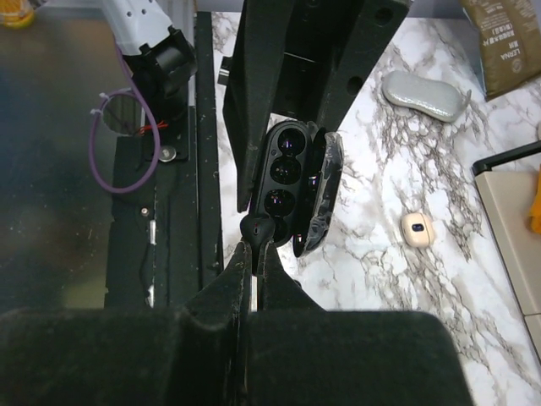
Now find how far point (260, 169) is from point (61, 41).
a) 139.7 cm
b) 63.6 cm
b) 63.6 cm
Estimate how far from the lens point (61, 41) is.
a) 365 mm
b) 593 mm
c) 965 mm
b) 593 mm
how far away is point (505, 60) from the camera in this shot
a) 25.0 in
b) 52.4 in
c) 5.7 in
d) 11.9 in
a) 25.0 in
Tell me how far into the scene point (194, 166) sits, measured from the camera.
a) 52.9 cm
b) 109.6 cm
a) 52.9 cm
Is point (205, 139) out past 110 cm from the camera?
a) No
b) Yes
a) No
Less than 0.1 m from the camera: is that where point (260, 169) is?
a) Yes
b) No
b) No
